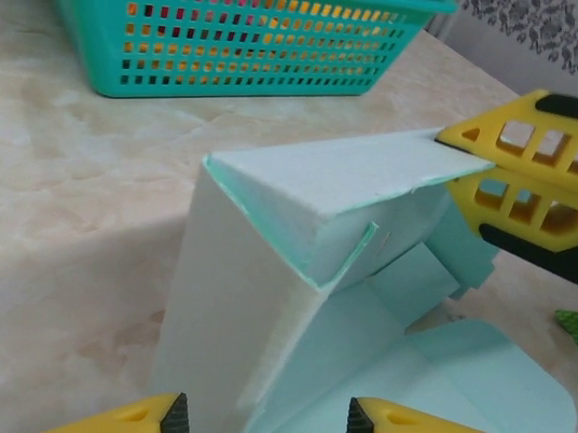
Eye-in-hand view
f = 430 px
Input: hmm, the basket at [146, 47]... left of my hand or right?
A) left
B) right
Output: A)
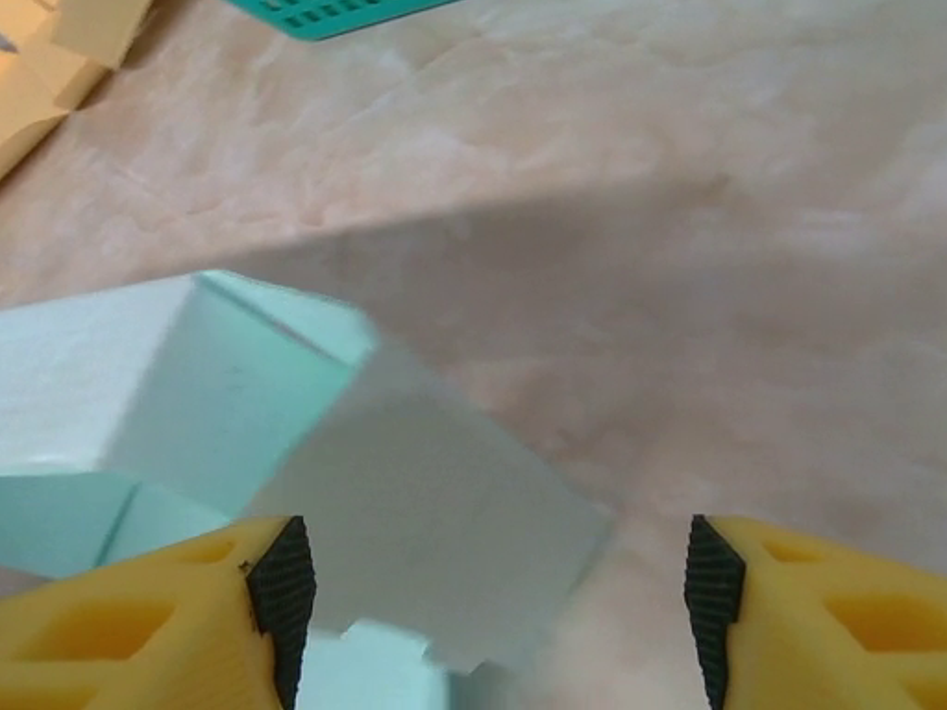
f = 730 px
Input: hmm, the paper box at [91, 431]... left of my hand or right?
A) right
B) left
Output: B)
